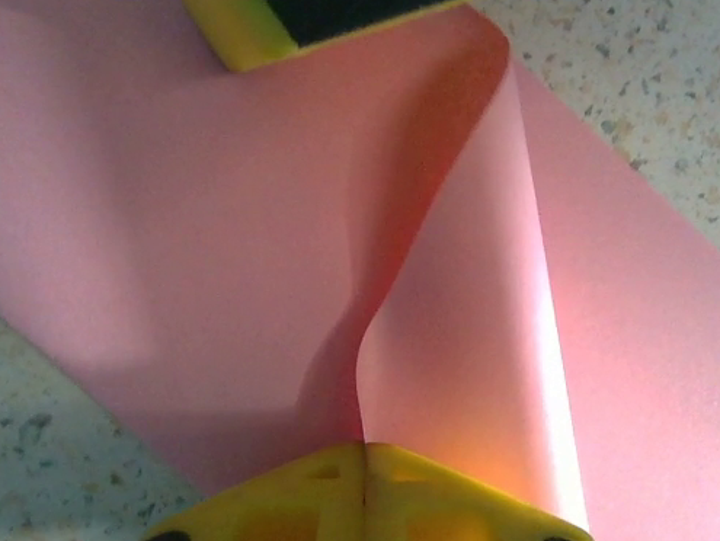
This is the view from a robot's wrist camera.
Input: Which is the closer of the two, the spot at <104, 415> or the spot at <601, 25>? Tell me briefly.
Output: the spot at <104, 415>
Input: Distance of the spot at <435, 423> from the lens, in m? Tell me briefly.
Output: 0.099 metres from the camera.
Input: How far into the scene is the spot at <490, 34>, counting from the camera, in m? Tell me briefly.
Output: About 0.110 metres.
